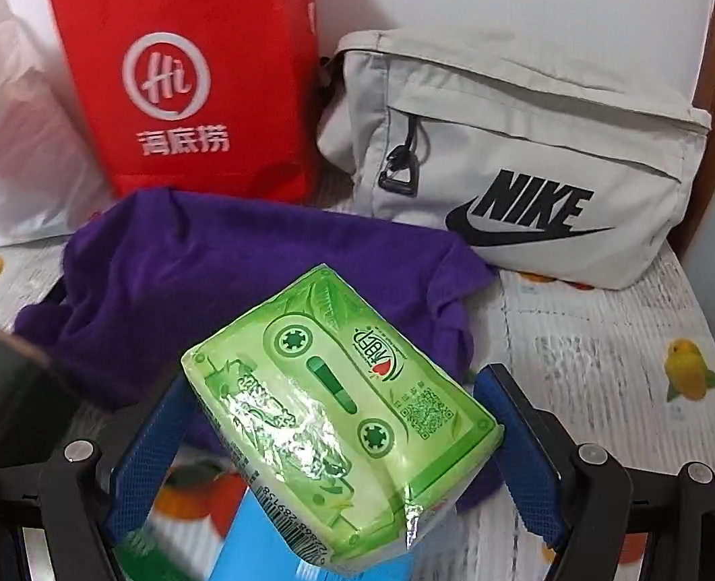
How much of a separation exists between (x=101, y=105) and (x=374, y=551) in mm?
414

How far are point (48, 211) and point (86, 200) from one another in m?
0.048

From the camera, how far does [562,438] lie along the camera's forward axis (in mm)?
80

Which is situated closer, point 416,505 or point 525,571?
point 416,505

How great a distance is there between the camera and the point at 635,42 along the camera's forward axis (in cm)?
33.5

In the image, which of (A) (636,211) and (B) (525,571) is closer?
(B) (525,571)

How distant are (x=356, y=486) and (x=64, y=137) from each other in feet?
1.470

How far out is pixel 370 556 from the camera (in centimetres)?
8.2

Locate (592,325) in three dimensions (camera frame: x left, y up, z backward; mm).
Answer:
(-200, -33, -313)

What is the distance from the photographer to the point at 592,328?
1.018ft

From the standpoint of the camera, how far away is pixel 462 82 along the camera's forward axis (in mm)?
268

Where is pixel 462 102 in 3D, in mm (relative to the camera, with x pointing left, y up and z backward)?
(-78, 135, -273)

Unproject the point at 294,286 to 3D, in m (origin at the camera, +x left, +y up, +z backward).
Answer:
(0.018, 0.001, -0.117)

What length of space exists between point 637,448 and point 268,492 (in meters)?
0.277

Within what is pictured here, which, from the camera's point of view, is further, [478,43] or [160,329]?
[160,329]

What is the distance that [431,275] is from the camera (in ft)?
1.059

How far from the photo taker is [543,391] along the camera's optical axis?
0.900 feet

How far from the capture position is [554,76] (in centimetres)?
26.2

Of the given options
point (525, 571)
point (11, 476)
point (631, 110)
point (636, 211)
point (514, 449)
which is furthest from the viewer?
point (636, 211)

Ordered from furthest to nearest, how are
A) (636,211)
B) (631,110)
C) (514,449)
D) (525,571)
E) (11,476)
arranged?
(636,211)
(631,110)
(525,571)
(514,449)
(11,476)

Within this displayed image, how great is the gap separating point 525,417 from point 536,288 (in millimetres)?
281

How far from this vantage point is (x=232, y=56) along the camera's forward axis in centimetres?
28.2

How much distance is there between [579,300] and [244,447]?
0.329m
